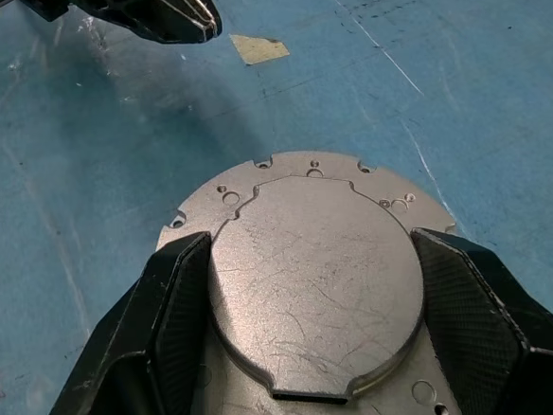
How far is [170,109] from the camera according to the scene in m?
0.183

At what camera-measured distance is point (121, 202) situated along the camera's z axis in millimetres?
157

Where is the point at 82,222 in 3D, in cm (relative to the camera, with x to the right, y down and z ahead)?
(-8.1, 0.6, 15.3)

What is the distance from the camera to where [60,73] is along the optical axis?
0.657ft

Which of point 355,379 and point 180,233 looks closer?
point 355,379

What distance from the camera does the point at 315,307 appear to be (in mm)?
85

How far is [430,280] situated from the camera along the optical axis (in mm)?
91

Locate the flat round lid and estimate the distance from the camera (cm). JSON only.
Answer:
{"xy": [315, 283], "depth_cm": 8.9}

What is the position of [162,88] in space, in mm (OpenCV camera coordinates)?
(-59, -61, 191)

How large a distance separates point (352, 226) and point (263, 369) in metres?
0.042

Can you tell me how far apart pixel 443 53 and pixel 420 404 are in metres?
0.176

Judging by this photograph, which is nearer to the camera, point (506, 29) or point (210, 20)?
point (210, 20)

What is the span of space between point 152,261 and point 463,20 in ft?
0.697

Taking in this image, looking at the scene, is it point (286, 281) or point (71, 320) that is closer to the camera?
point (286, 281)

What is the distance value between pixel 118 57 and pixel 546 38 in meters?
0.228

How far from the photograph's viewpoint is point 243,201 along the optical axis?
11.1cm

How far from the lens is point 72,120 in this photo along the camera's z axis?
0.599ft

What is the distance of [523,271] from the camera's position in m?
0.136
